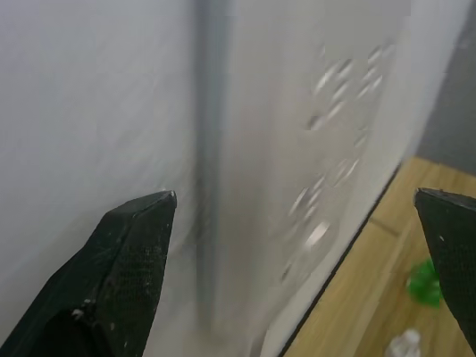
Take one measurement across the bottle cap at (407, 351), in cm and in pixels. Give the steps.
Real size ≈ 3.2 cm
Edge pixels: (385, 351), (421, 351)
Size in the image = 421 - 385 = 36 px
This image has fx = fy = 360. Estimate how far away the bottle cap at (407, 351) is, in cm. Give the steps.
Depth = focal length × real size / size in the image = 360 × 3.2 / 36 = 32.0 cm
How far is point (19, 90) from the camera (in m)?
0.07
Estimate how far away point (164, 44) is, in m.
0.08
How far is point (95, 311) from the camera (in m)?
0.06
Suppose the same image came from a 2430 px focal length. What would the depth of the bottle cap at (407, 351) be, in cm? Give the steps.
Depth = focal length × real size / size in the image = 2430 × 3.2 / 36 = 216.0 cm
